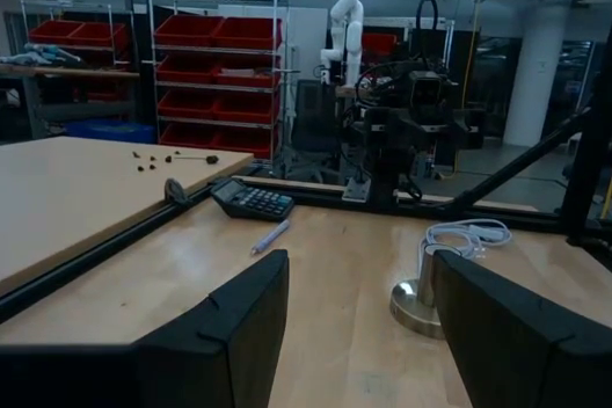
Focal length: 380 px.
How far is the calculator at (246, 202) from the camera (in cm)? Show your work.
True size ≈ 15.0 cm
Opposite edges: (212, 191), (286, 215)
Size in pixels = sqrt((286 - 212)^2 + (215 - 191)^2) = 78 px
Distance = focal length * true size / size in pixels = 380 * 15.0 / 78 = 73.1 cm
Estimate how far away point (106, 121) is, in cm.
307.6
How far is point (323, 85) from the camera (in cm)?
299.8
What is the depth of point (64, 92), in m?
3.174
